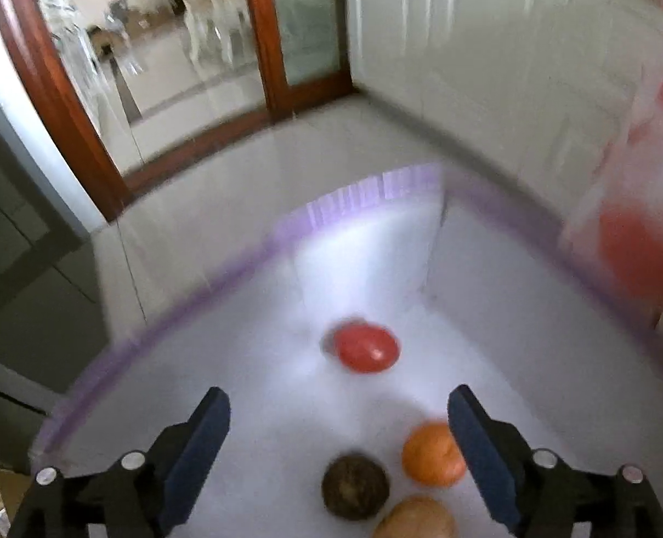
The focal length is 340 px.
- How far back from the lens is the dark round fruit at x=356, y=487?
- Roughly 15.6 centimetres.
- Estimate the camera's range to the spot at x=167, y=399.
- Roughly 14.8 centimetres.
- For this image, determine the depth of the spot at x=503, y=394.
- Roughly 19.5 centimetres.
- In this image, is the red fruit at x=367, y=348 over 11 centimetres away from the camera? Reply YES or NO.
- YES.
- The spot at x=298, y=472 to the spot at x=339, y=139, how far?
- Roughly 112.0 centimetres.
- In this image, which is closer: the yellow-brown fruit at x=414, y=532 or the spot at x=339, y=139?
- The yellow-brown fruit at x=414, y=532.
